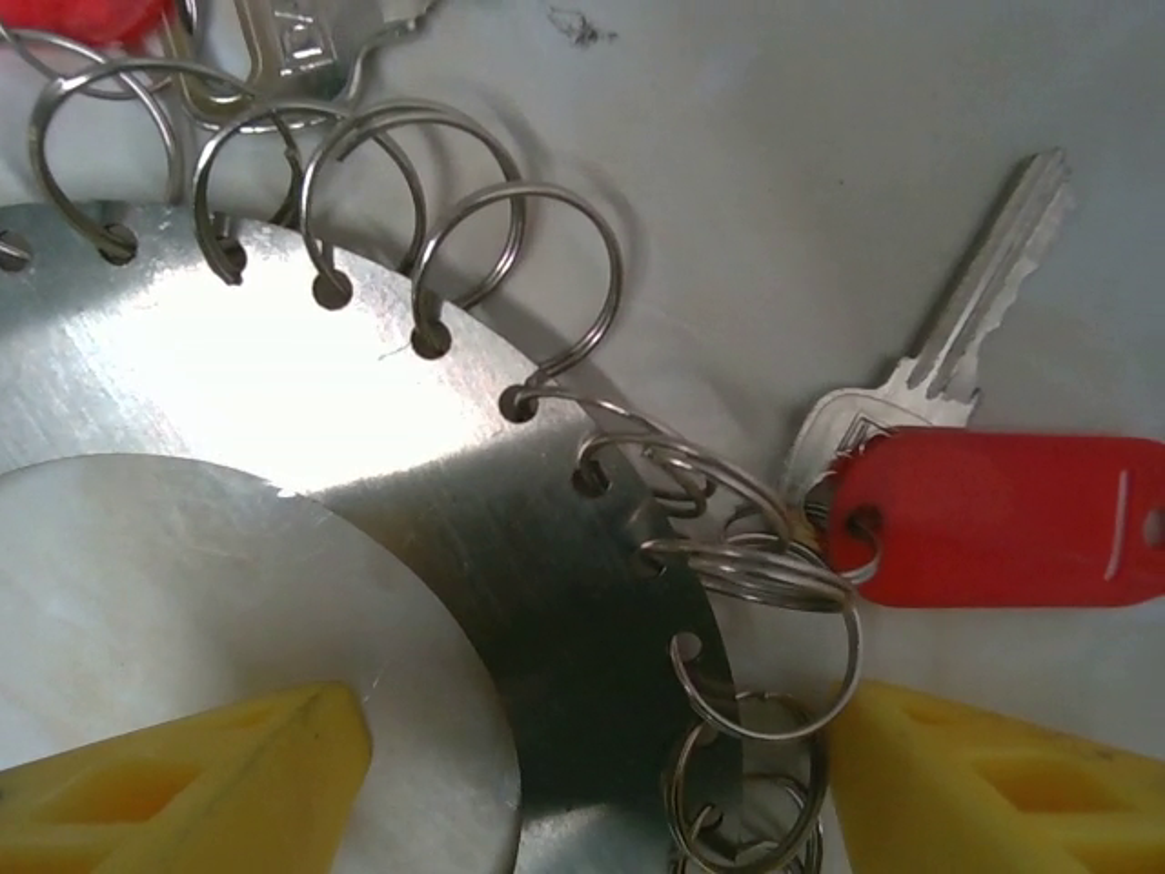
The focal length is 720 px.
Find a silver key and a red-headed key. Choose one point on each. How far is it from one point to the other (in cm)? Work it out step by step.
Silver key: pixel (932, 386), depth ≈ 8.6 cm
Red-headed key: pixel (989, 519), depth ≈ 8.5 cm
Offset in the image plane ≈ 1.7 cm
Depth offset = 8.6 − 8.5 = 0.1 cm
Distance = √(offset in the image plane² + depth offset²) = √(1.7² + 0.1²) = 1.7 cm
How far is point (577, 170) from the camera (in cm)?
8.0
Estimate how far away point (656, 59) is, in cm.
7.8
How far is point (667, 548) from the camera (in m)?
0.086
